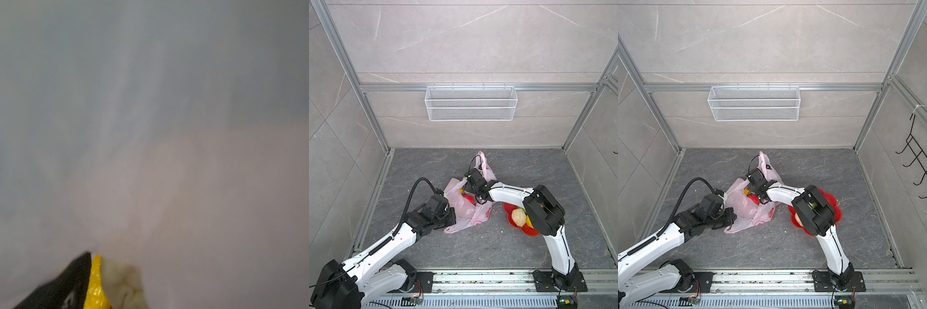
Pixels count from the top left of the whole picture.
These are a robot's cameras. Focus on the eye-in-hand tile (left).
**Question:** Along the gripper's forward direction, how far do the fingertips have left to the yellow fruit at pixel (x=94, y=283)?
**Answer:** Estimated 0.8 inches.

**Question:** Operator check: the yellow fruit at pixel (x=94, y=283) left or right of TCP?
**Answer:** For the yellow fruit at pixel (x=94, y=283), it's left.

